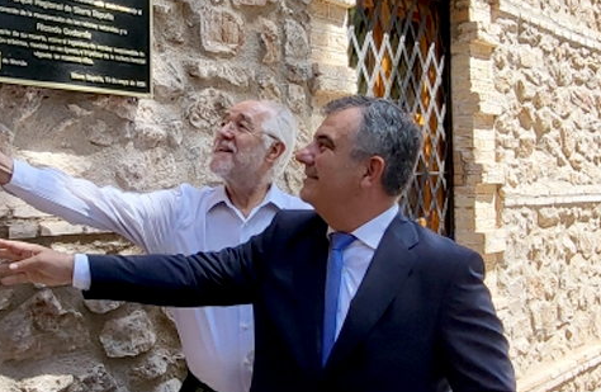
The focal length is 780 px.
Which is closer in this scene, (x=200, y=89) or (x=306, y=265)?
(x=306, y=265)

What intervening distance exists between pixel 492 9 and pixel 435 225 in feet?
4.42

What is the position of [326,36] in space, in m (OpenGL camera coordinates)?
(0.11, 0.68, -3.39)

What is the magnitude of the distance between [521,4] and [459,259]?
378 cm

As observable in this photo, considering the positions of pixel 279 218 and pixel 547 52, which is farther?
pixel 547 52

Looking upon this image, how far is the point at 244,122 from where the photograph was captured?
91.1 inches

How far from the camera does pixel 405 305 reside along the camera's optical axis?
1707 millimetres

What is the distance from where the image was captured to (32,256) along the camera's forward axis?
1914 mm

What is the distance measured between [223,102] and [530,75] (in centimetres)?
293

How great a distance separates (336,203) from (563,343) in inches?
162

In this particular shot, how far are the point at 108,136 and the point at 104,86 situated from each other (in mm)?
167

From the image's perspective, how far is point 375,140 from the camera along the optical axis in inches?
71.0

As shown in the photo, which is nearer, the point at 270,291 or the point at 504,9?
the point at 270,291

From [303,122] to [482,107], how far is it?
67.5 inches

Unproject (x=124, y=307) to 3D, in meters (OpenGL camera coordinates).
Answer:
(-0.57, -0.36, -2.48)

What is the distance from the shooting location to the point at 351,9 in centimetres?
387

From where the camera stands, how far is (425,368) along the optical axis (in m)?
1.70

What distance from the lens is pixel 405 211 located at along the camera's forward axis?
4.27 metres

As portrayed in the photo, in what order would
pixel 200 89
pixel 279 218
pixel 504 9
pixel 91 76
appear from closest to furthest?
1. pixel 279 218
2. pixel 91 76
3. pixel 200 89
4. pixel 504 9

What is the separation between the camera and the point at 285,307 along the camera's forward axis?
5.99 feet

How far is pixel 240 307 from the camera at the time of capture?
2225 millimetres

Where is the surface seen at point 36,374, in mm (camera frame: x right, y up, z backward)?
(-772, -522, -2232)

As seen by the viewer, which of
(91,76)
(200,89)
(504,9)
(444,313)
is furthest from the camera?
(504,9)
